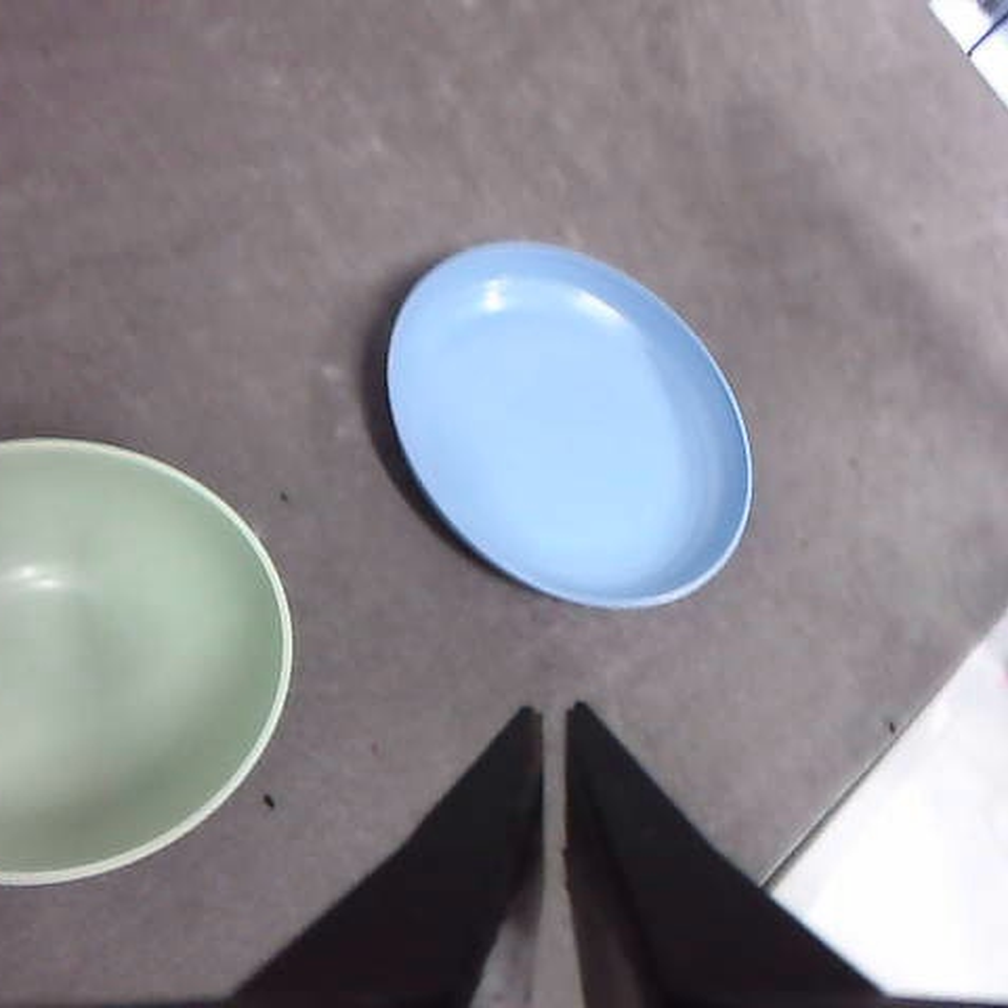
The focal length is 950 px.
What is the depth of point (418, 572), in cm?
41.2
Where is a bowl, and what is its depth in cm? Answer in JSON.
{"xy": [57, 652], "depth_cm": 33.9}
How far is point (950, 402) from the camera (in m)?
0.661
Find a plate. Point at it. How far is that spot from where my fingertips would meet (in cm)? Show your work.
Where the fingertips would meet: pixel (562, 734), depth ~ 12.3 cm
Plate: pixel (570, 421), depth ~ 48.6 cm
Ahead = object depth - fingertip depth = 48.6 - 12.3 = 36.3 cm
Right of the fingertips ~ 0.7 cm
Down from the fingertips ~ -7.3 cm
Total distance = sqrt(ahead**2 + right**2 + down**2) = sqrt(36.3**2 + 0.7**2 + (-7.3)**2) = 37.0 cm
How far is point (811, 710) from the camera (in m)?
0.485
